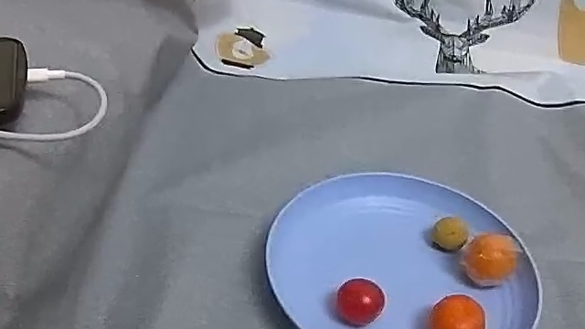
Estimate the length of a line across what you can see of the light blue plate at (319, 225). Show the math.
True size ≈ 19.4 cm
Opposite edges: (268, 235), (536, 324)
Size in the image = √((536 − 268)² + (324 − 235)²) = 282 px
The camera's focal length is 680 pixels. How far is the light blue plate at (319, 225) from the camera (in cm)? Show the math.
Distance = focal length × true size / size in the image = 680 × 19.4 / 282 = 46.8 cm
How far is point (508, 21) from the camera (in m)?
0.71
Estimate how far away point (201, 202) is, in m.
0.52
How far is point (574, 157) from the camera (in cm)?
57.3
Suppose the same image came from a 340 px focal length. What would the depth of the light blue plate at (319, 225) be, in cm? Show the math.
Distance = focal length × true size / size in the image = 340 × 19.4 / 282 = 23.4 cm
